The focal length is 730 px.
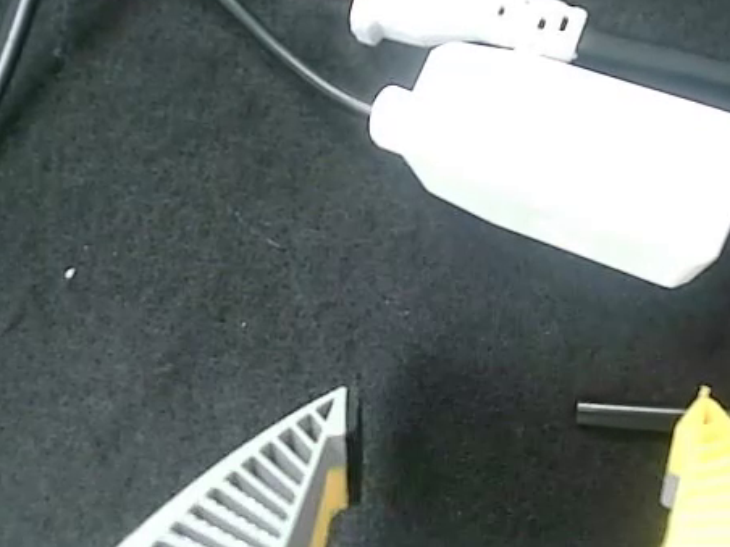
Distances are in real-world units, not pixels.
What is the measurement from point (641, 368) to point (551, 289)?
0.080 ft

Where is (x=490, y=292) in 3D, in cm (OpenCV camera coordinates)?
(2.7, 0.4, 15.6)

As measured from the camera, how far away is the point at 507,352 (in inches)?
6.03

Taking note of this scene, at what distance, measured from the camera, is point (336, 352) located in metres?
0.164

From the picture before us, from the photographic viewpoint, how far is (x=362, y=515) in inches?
6.22

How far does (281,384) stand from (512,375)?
0.173 ft

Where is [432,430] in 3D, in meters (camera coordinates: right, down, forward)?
(0.014, 0.034, 0.156)

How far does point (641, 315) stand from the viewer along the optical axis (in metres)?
0.146

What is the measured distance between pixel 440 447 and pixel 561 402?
0.090 feet

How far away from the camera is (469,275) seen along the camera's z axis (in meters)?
0.158

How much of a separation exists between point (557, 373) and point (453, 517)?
0.124ft

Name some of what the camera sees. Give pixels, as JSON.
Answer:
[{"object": "plug", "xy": [443, 4]}, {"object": "white socket", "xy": [572, 163]}]

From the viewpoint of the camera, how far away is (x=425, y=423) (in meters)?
0.157

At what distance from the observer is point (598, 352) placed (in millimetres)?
148

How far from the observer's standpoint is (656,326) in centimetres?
14.5
